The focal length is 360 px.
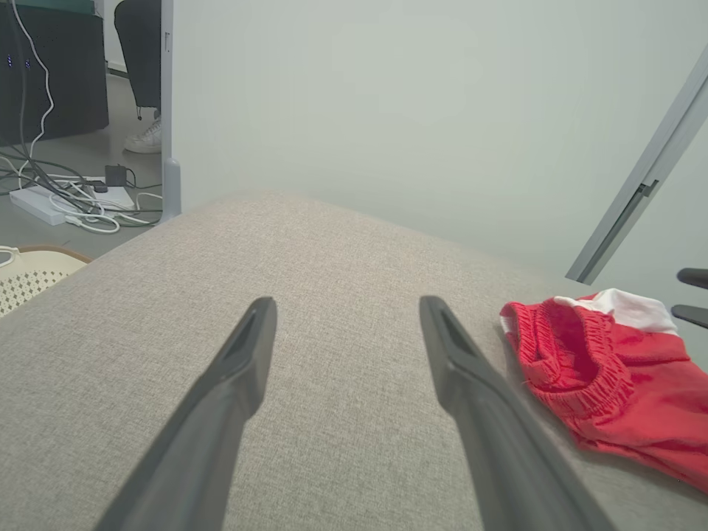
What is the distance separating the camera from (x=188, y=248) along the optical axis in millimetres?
350

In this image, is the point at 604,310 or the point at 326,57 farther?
the point at 326,57

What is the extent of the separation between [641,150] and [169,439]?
0.87m

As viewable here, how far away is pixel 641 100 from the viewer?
64.0 cm

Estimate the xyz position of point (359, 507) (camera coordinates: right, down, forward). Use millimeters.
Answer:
(3, 125, 179)

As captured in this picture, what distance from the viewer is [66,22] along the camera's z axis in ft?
4.46

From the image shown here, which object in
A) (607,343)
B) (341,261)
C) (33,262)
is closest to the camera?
(607,343)

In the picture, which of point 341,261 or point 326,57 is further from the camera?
point 326,57

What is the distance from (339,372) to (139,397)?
0.12 m

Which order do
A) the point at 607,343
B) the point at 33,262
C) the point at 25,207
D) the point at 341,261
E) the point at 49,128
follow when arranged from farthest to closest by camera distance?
the point at 49,128 > the point at 25,207 > the point at 33,262 > the point at 341,261 > the point at 607,343

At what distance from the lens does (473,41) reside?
2.148 feet

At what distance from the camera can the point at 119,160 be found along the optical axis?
149.6cm

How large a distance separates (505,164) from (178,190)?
2.525ft

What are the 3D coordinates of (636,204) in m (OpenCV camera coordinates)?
(0.569, -0.123, 0.720)

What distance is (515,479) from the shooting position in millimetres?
55

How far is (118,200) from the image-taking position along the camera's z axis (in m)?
1.15

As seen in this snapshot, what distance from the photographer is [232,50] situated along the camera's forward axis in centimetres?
74.0

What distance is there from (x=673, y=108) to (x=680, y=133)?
51 mm

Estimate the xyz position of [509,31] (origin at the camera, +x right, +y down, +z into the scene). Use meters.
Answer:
(0.271, -0.409, 0.638)

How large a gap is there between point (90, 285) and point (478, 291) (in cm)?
35.7

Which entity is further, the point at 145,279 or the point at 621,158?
the point at 621,158

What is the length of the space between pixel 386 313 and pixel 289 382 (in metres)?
0.11

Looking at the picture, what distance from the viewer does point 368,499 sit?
0.598 ft
